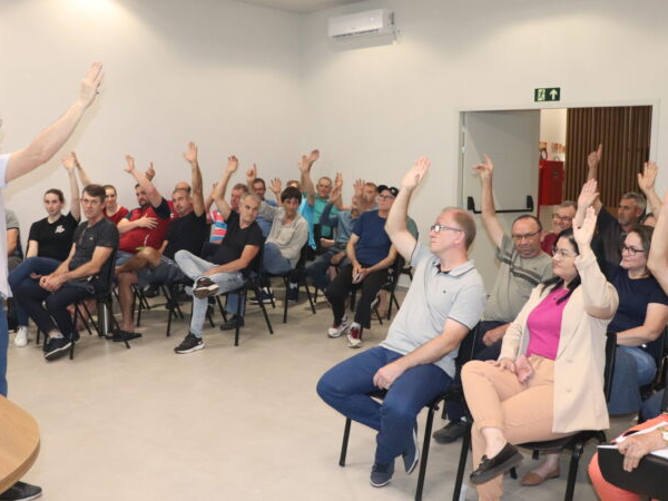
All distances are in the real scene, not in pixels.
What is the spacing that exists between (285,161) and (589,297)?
7022 mm

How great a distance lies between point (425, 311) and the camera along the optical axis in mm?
3488

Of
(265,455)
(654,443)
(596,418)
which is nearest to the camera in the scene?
(654,443)

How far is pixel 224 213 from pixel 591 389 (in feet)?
14.0

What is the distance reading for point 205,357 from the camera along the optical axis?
5.64 m

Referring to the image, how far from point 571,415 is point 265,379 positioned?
2683 mm

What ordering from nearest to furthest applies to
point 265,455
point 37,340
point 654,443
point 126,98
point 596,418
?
point 654,443 → point 596,418 → point 265,455 → point 37,340 → point 126,98

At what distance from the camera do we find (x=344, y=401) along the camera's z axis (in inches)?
135

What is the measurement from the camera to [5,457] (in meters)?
1.82

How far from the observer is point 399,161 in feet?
28.1

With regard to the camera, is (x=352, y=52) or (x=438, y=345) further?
(x=352, y=52)

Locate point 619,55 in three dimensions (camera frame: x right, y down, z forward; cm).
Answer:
(260, -178, 654)

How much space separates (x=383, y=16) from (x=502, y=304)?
5145 millimetres

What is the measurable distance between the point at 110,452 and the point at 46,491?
484 mm

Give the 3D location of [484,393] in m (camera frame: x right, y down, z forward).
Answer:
(0.62, 0.59, 2.97)

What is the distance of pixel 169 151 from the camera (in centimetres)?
836

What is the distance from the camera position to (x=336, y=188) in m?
7.96

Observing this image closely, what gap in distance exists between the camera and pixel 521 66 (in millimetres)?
7269

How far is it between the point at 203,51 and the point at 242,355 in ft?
14.5

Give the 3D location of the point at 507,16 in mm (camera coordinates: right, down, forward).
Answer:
(1768, -2394, 7341)

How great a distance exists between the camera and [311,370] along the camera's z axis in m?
5.30

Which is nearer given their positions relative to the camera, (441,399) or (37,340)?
(441,399)
